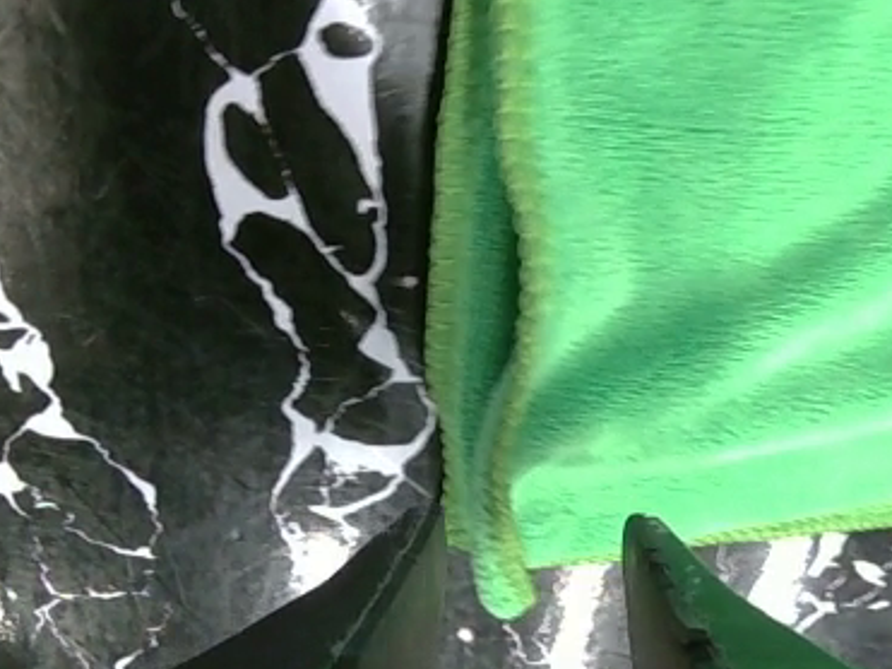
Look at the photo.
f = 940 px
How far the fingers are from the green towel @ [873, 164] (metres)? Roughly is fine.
About 0.09 metres straight-line.
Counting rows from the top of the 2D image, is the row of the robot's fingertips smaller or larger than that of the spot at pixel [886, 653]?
The row number is smaller for the robot's fingertips.
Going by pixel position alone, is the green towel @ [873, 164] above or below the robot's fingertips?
In the picture, the green towel @ [873, 164] is above the robot's fingertips.
